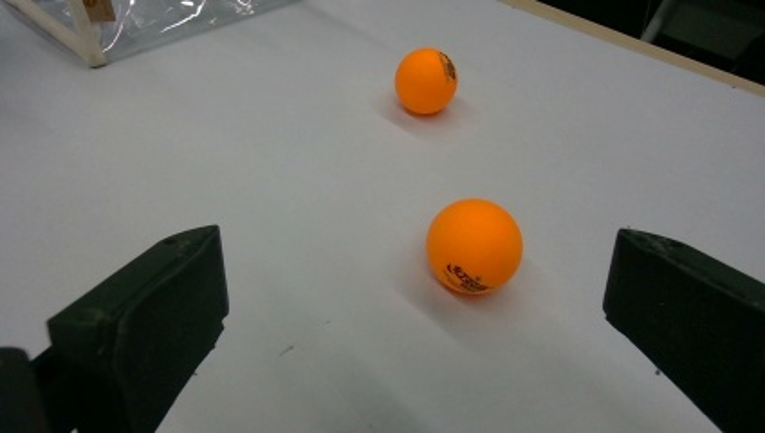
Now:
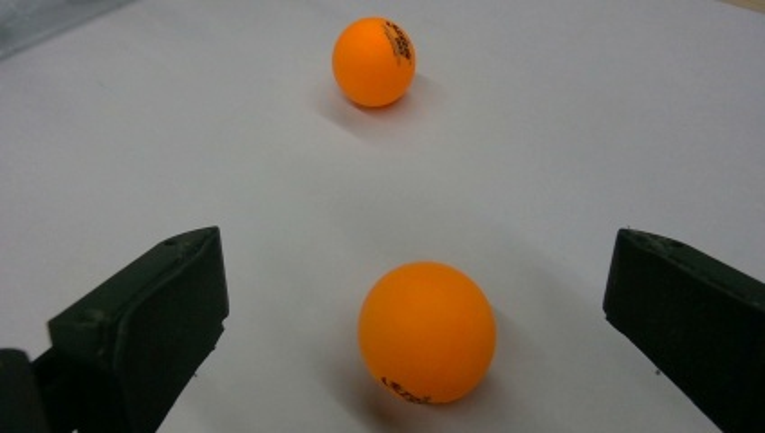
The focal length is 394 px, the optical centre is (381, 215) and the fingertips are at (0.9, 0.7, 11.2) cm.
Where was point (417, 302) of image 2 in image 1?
[473, 217]
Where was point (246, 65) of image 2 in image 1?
[320, 77]
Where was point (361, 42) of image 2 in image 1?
[420, 64]
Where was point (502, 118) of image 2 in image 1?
[520, 131]
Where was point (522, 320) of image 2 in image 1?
[535, 259]
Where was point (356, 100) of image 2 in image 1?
[410, 107]
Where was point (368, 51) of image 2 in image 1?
[425, 71]
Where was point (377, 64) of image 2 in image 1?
[431, 80]
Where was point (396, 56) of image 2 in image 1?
[445, 76]
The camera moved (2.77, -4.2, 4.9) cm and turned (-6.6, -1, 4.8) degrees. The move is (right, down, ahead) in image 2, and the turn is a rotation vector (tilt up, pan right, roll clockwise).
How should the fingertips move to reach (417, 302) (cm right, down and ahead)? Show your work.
Same point in image 1: (473, 217)
Lens distortion: small
Corrected for the turn = (473, 217) rotated by (6.6, 1, -4.8) degrees = (479, 163)
Disparity in y = 163 - 302 = -139 px
Pixels from centre = 163 - 215 = -52 px
Depth = (focal length * move down - pixels from centre * move ahead) / disparity = (394 * (-4.2) - (-52) * 4.9) / (-139) = (-1654.8 - (-254.8)) / (-139) = -1400 / (-139) = 10.1 cm
Right of the camera = (x - centre x) * depth / focal length = (417 - 381) * 10.1 / 394 = 0.9 cm
Down from the camera = (y - centre y) * depth / focal length = (302 - 215) * 10.1 / 394 = 2.2 cm
Offset = (right, down, depth) - fingertips = (0.9, 2.2, 10.1) - (0.9, 0.7, 11.2) = (0.0, 1.5, -1.1) cm
Between the fingers? maybe
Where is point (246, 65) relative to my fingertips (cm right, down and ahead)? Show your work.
Same point in image 1: (320, 77)
Lens distortion: small
Corrected for the turn = (320, 77) rotated by (6.6, 1, -4.8) degrees = (310, 30)
Disparity in x = 310 - 246 = 64 px
Pixels from centre = 310 - 381 = -71 px
Depth = (focal length * move right - pixels from centre * move ahead) / disparity = (394 * 2.77 - (-71) * 4.9) / 64 = (1091.38 - (-347.9)) / 64 = 1439.28 / 64 = 22.5 cm
Right of the camera = (x - centre x) * depth / focal length = (246 - 381) * 22.5 / 394 = -7.7 cm
Down from the camera = (y - centre y) * depth / focal length = (65 - 215) * 22.5 / 394 = -8.6 cm
Offset = (right, down, depth) - fingertips = (-7.7, -8.6, 22.5) - (0.9, 0.7, 11.2) = (-8.6, -9.3, 11.3) cm
Between the fingers? no
